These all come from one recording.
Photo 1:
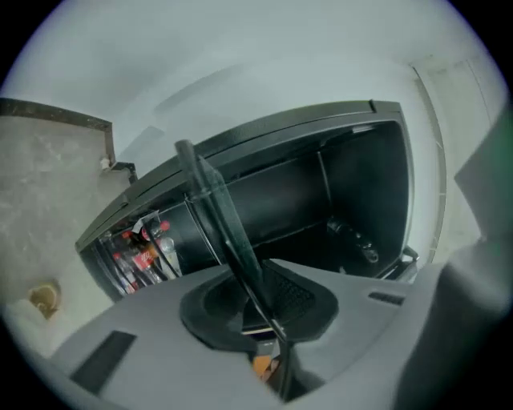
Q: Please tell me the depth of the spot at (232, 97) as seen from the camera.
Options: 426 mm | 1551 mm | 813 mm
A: 426 mm
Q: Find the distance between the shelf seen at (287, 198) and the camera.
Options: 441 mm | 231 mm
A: 441 mm
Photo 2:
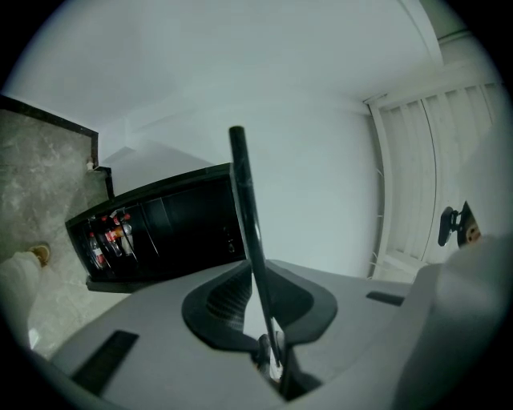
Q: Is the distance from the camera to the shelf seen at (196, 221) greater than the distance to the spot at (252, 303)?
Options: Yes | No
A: No
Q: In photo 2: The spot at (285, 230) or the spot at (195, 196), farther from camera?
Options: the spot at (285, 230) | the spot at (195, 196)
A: the spot at (285, 230)
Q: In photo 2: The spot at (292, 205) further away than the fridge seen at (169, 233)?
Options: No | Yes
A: Yes
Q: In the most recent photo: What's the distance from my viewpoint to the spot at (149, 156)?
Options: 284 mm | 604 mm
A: 604 mm
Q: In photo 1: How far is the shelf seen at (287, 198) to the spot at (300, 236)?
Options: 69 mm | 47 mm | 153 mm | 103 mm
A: 153 mm
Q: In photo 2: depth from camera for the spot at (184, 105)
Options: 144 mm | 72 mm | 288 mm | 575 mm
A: 575 mm
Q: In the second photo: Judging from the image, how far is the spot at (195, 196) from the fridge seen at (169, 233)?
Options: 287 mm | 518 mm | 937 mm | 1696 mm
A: 287 mm
